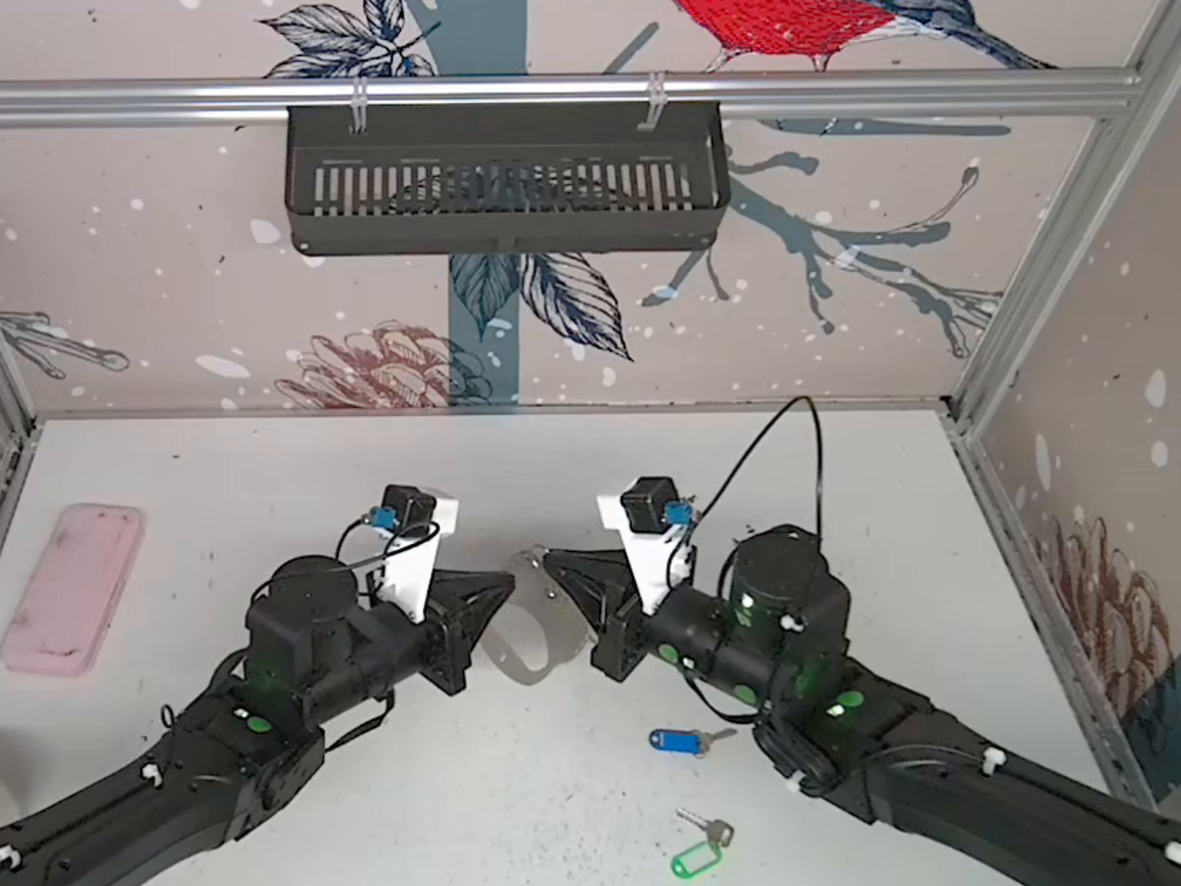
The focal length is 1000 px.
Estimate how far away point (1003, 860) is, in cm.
64.1
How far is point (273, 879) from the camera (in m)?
0.88
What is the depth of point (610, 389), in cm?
127.1
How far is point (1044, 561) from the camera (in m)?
1.14
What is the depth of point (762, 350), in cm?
123.2
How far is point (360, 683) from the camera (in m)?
0.69
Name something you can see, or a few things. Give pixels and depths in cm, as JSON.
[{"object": "green tagged key", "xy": [696, 859], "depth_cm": 88.3}, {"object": "pink plastic case", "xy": [61, 624], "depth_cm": 103.0}]
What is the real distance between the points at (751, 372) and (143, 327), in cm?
75.4
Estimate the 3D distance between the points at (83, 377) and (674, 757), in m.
0.84
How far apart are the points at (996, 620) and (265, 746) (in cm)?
81.8
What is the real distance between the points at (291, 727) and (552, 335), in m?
0.70
